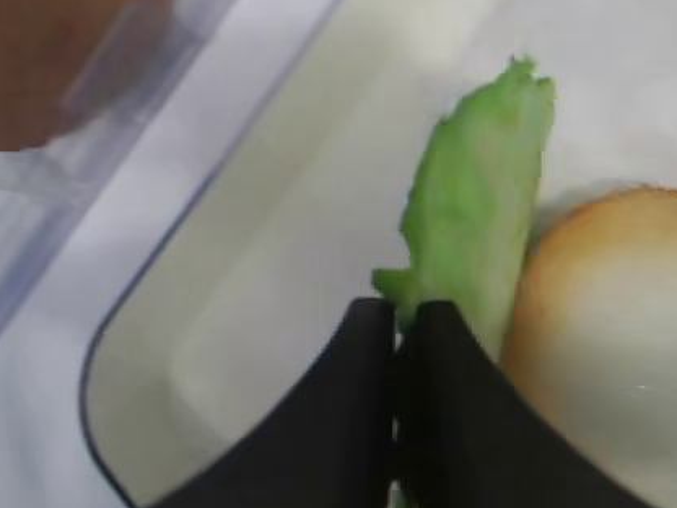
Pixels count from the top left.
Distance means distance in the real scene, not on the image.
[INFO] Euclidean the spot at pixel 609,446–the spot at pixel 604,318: 3cm.
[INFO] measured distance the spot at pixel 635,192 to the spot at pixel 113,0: 16cm.
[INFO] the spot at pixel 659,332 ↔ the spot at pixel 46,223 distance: 21cm.
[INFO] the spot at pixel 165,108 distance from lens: 27cm.
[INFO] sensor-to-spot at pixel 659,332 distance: 17cm.
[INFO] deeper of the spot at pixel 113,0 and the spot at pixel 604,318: The spot at pixel 113,0.
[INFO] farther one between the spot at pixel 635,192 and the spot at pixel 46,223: The spot at pixel 46,223.
